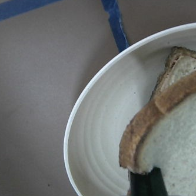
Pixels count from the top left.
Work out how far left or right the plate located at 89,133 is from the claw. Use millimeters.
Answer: Just about 40 millimeters left.
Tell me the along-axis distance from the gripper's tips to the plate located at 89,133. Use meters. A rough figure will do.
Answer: Roughly 0.06 meters ahead of the tips.
